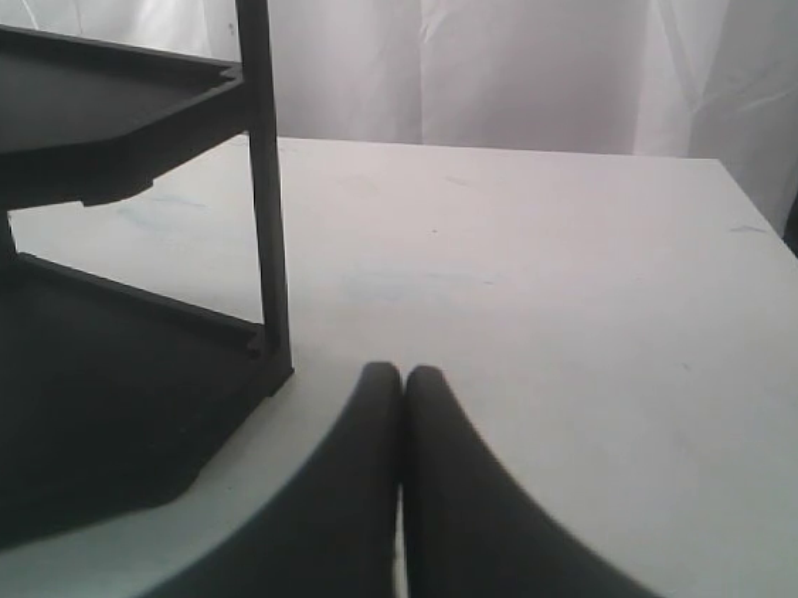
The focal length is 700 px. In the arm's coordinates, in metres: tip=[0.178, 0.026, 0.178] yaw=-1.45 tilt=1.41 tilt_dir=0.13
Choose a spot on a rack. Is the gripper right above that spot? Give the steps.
Rack: at (94, 277)
Going straight down, the gripper lands: below the image
Offset right in the image ≈ -0.203 m
Offset up in the image ≈ 0.298 m
Image right, in the arm's axes = (cos(yaw), sin(yaw)) = (cos(-1.45), sin(-1.45)) = (0.121, -0.993)
Image up, in the arm's axes = (-sin(yaw), cos(yaw)) = (0.993, 0.121)
Move = offset right × image right + offset up × image up = -0.203 × (0.121, -0.993) + 0.298 × (0.993, 0.121) = (0.271, 0.238) m
Target = tip + move = (0.178, 0.026) + (0.271, 0.238) = (0.449, 0.264) m
Distance to move = √(0.271² + 0.238²) = 0.361 m
Lined up (within 0.02 m)? 0.361 ≥ 0.02, so no
